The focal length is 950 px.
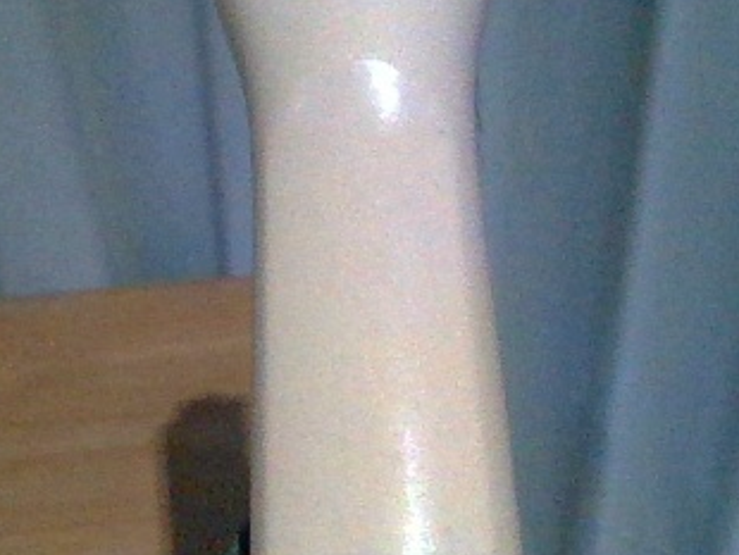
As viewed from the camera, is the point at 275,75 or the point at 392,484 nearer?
the point at 392,484

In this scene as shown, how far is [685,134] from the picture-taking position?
77.0 centimetres

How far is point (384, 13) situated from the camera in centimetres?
9.7

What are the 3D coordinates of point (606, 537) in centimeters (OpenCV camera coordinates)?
(24.3, 26.8, 98.2)

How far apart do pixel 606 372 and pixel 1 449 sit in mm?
546

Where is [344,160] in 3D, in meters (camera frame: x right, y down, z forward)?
(-0.003, -0.011, 0.091)

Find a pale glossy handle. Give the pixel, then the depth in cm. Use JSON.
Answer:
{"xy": [368, 241], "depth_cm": 8.7}

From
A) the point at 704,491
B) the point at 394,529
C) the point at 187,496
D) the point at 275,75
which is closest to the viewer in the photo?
the point at 394,529

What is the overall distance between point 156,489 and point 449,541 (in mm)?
493

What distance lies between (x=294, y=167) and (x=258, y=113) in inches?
0.40

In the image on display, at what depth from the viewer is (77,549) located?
0.49 meters

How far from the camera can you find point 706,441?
92.8 cm

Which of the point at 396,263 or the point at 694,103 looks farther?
the point at 694,103

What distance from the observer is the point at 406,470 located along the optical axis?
7.8 centimetres

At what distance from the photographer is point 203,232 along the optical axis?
79.7cm

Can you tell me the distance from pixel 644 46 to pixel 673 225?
6.12 inches

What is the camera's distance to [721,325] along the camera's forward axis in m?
0.86

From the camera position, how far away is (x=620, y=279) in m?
0.84
